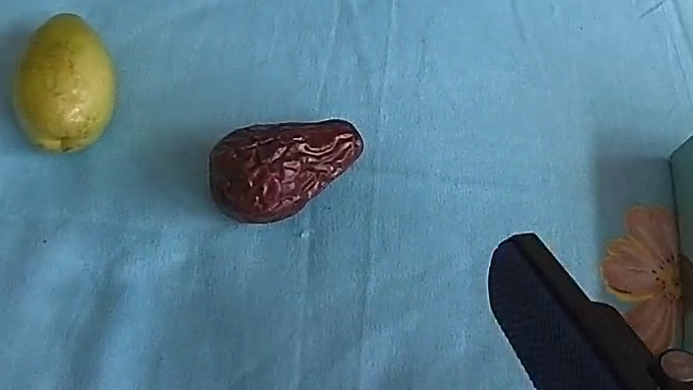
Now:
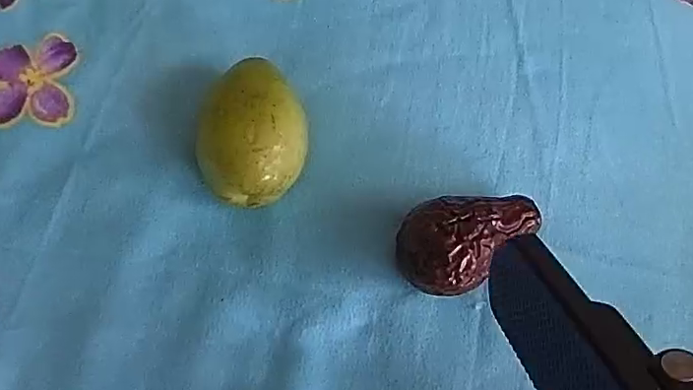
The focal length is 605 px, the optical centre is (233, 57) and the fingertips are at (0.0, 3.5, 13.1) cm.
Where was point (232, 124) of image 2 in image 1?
[34, 74]
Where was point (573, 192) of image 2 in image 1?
[406, 114]
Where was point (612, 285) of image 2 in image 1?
[460, 206]
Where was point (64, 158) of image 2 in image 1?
out of view
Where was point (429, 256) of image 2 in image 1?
[231, 183]
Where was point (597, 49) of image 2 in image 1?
out of view
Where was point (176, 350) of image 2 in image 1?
[5, 293]
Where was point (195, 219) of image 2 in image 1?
[20, 169]
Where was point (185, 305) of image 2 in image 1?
[12, 251]
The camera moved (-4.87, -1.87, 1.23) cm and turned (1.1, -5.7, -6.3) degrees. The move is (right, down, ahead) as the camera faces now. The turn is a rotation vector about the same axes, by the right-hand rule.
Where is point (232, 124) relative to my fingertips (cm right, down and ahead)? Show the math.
In image 1: (34, 74)
Lens distortion: small
With the camera's turn undone = (34, 74) rotated by (-1.1, 5.7, 6.3) degrees = (97, 67)
Shift in x = 97 - 232 = -135 px
Pixels from centre = 97 - 233 = -136 px
Depth = (focal length * move right - pixels from centre * move ahead) / shift = (605 * (-4.87) - (-136) * 1.23) / (-135) = (-2946.35 - (-167.28)) / (-135) = -2779.07 / (-135) = 20.6 cm
Right of the camera = (x - centre x) * depth / focal length = (232 - 233) * 20.6 / 605 = 0.0 cm
Down from the camera = (y - centre y) * depth / focal length = (124 - 57) * 20.6 / 605 = 2.3 cm
From the fingertips = (right, down, depth) - fingertips = (0.0, 2.3, 20.6) - (0.0, 3.5, 13.1) = (0.0, -1.2, 7.5) cm
Would the fingertips close on that exact spot? no
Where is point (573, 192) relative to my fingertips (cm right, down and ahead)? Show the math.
In image 1: (406, 114)
Lens distortion: too large to triangulate
Estimated depth ~ 21.2 cm
Right of the camera ~ 13.7 cm
Down from the camera ~ 5.4 cm
From the fingertips = (right, down, depth) - fingertips = (13.7, 5.4, 21.2) - (0.0, 3.5, 13.1) = (13.7, 1.9, 8.1) cm
Would the fingertips close on that exact spot? no
